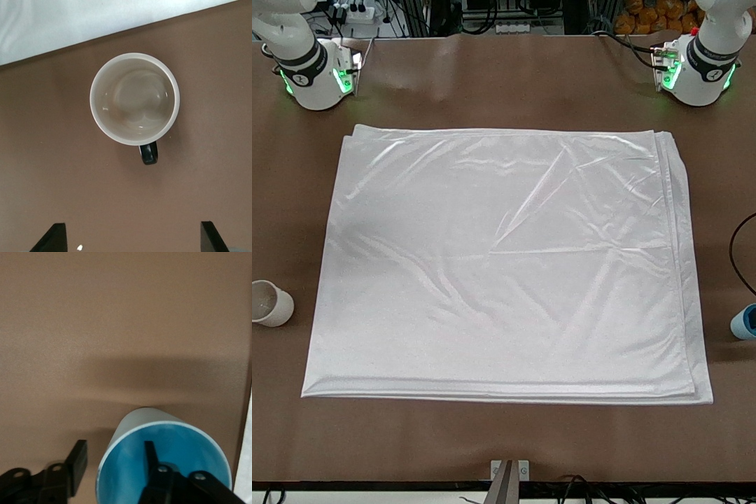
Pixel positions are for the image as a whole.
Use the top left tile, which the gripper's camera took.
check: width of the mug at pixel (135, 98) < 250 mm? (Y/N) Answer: Y.
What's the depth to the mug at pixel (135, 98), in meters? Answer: 0.324 m.
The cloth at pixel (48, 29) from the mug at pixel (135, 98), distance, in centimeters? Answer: 15.6 cm.
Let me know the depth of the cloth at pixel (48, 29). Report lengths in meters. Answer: 0.318 m.
